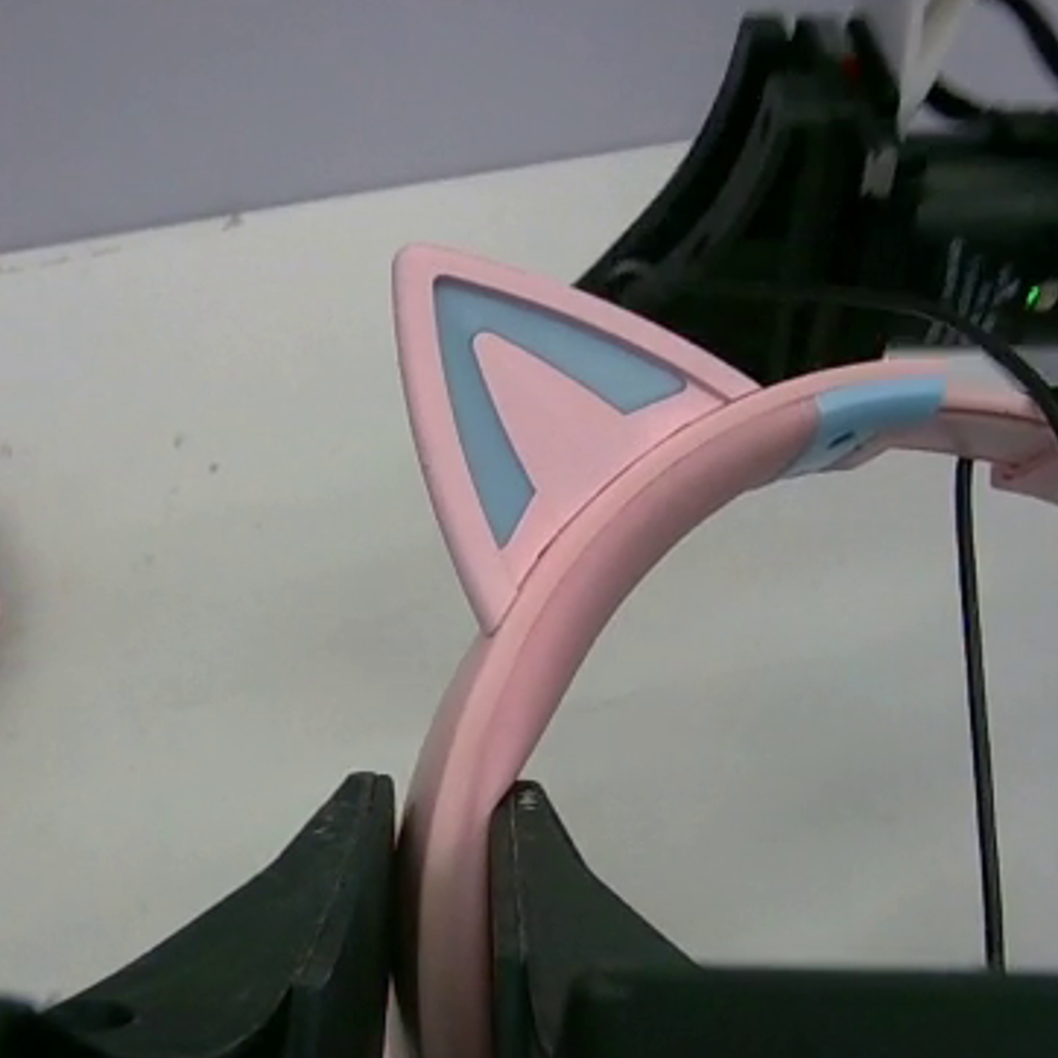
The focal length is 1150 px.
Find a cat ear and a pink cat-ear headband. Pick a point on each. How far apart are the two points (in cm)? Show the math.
Cat ear: pixel (542, 390), depth: about 14.7 cm
Pink cat-ear headband: pixel (580, 434), depth: about 14.6 cm
Offset in the image plane: about 0.8 cm
Depth offset = 14.7 - 14.6 = 0.1 cm
Total distance = sqrt(offset in the image plane^2 + depth offset^2) = sqrt(0.8^2 + 0.1^2) = 0.8 cm
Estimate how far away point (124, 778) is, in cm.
50.6
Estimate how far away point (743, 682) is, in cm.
59.5
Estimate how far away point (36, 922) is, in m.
0.47
